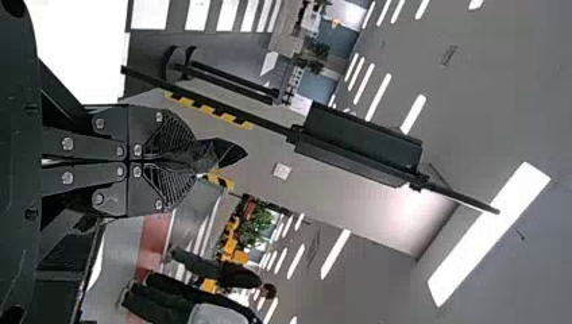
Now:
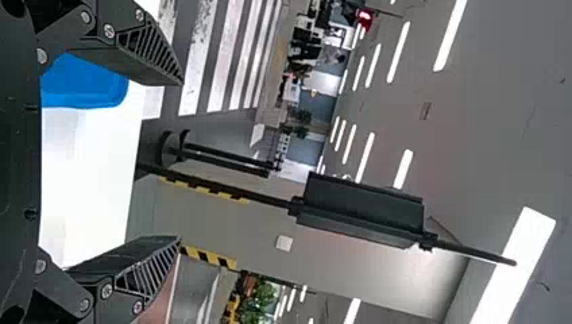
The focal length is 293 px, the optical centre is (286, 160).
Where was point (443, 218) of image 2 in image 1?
[442, 166]
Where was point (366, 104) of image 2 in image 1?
[387, 42]
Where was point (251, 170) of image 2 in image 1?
[257, 96]
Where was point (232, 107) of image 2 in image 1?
[244, 28]
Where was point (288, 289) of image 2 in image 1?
[285, 218]
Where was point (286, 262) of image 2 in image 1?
[282, 190]
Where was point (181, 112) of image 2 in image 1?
[188, 26]
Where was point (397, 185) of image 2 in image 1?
[403, 129]
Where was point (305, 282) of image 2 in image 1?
[301, 211]
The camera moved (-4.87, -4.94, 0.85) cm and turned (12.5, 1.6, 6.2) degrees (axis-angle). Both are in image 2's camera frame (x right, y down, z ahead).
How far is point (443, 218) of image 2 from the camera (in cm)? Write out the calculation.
Same point in image 1: (442, 166)
Lens distortion: small
With the camera's turn undone = (442, 166) rotated by (-12.5, -1.6, -6.2) degrees = (438, 214)
Disparity in x = 438 − 443 = -5 px, too small to triangulate
Depth ≈ 295.0 cm
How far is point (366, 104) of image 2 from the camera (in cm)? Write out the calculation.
Same point in image 1: (387, 42)
Lens distortion: small
With the camera's turn undone = (387, 42) rotated by (-12.5, -1.6, -6.2) degrees = (363, 103)
Disparity in x = 363 − 366 = -3 px, too small to triangulate
Depth ≈ 770.1 cm
